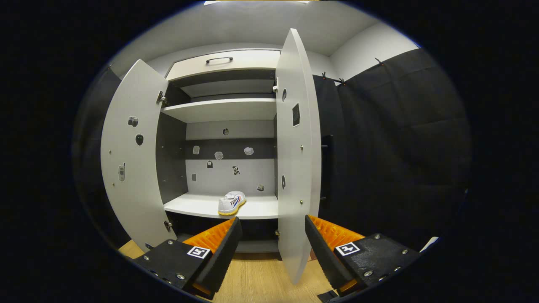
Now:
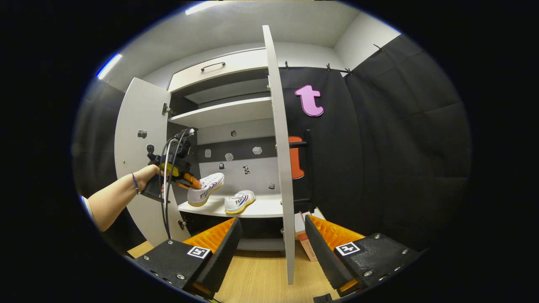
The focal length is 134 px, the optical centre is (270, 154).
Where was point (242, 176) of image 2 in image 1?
[231, 176]
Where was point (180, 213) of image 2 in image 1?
[165, 213]
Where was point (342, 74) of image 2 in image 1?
[336, 83]
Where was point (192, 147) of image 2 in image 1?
[180, 142]
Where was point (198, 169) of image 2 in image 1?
[184, 166]
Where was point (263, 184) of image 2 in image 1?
[252, 186]
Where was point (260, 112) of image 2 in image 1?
[257, 112]
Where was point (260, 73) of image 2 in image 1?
[265, 73]
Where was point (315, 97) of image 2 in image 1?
hidden
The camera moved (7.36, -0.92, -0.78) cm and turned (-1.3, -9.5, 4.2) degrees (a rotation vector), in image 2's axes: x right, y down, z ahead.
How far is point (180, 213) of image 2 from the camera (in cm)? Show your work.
Same point in image 1: (165, 213)
Lens distortion: too large to triangulate
Depth by eye ~ 48.2 cm
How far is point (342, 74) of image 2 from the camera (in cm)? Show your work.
Same point in image 1: (336, 83)
Lens distortion: too large to triangulate
Depth by eye ~ 97.7 cm
